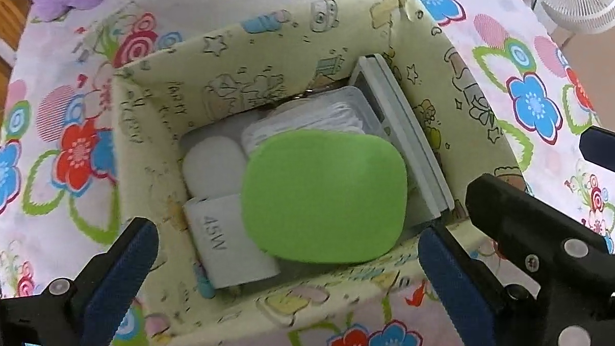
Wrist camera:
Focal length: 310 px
If you guide a person facing the camera toward the fabric storage box seen at (161, 102) by clock directions, with 12 straight ahead, is it closer to 9 o'clock or 3 o'clock?
Answer: 3 o'clock.
Which way should the fabric storage box seen at (161, 102) slide to get closer to the centre of the photo, left or right?
Answer: Right.
